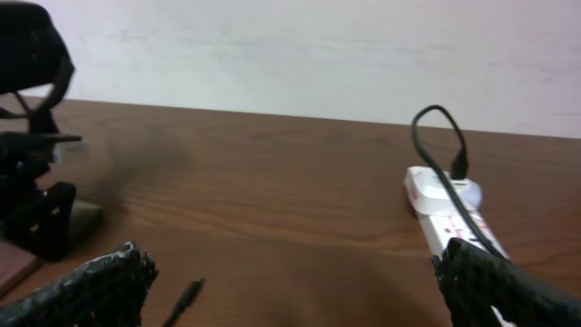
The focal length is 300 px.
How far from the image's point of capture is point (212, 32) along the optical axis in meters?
0.551

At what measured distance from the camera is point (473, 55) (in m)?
0.523

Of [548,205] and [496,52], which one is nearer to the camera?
[548,205]

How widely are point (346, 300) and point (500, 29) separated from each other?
1.721ft

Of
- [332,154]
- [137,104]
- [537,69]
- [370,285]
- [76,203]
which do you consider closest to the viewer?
[370,285]

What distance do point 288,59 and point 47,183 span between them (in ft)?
1.420

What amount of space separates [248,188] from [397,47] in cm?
37.2

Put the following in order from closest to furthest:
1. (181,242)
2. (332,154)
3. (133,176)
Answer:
(181,242), (133,176), (332,154)

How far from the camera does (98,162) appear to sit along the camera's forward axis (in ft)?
1.499

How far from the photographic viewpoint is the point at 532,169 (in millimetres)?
446

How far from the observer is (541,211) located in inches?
14.34

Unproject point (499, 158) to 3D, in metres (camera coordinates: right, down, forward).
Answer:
(0.345, -0.006, 0.475)

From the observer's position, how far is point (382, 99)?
1.907 feet

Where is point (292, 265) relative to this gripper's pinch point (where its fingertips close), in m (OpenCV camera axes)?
(0.005, 0.069, 0.199)

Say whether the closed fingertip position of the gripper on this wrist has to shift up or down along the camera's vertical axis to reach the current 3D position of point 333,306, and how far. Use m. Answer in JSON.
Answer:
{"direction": "down", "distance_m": 0.092}

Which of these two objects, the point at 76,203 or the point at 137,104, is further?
the point at 137,104

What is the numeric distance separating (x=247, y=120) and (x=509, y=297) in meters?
0.558

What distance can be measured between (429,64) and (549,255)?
1.190ft

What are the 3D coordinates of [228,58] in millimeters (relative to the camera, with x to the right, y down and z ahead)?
(-116, -201, 573)

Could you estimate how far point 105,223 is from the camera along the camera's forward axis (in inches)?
13.44

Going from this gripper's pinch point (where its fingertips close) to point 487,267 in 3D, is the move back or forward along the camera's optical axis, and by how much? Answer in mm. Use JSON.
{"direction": "back", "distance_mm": 21}

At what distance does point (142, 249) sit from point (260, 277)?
13.1cm

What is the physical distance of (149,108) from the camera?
0.648 m

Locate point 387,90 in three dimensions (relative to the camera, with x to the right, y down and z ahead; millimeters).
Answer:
(193, -139, 571)

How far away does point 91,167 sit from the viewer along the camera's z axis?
444 millimetres

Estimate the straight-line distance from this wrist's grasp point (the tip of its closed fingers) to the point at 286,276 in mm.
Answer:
203

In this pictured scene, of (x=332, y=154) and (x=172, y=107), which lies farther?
(x=172, y=107)
